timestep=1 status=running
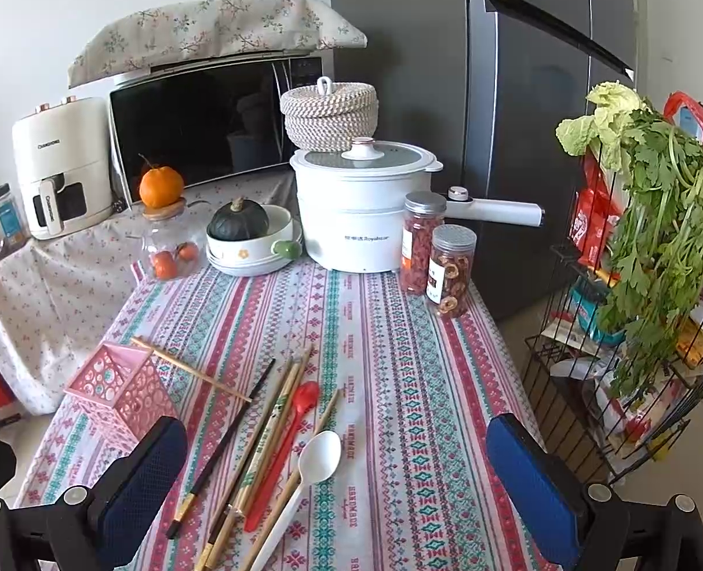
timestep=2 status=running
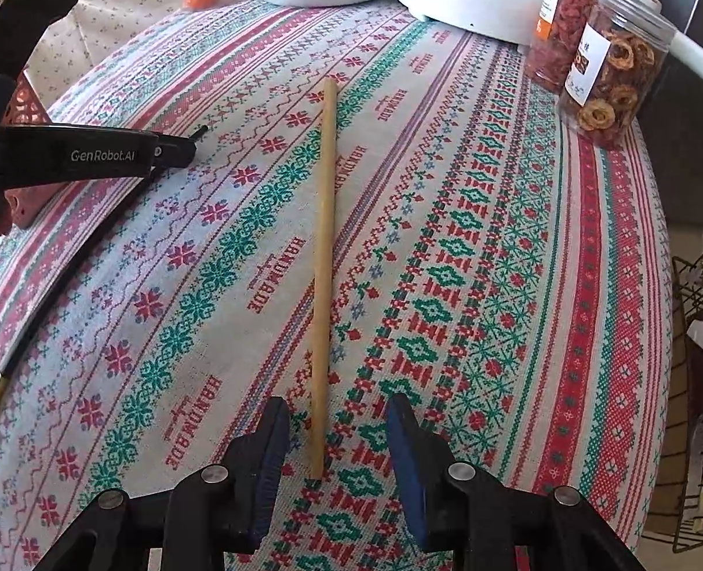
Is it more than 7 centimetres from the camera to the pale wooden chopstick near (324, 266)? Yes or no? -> Yes.
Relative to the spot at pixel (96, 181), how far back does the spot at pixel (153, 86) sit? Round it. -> 6 centimetres.
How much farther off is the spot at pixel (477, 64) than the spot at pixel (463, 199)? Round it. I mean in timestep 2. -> 7 centimetres.
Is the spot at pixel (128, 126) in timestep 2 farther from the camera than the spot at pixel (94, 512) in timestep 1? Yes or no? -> Yes.
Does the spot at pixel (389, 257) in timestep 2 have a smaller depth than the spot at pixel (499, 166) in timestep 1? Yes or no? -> Yes.
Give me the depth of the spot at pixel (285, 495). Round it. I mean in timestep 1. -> 27 centimetres.
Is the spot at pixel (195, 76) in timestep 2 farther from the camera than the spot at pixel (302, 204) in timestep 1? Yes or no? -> No.
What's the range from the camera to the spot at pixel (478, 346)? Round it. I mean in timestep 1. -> 44 centimetres.
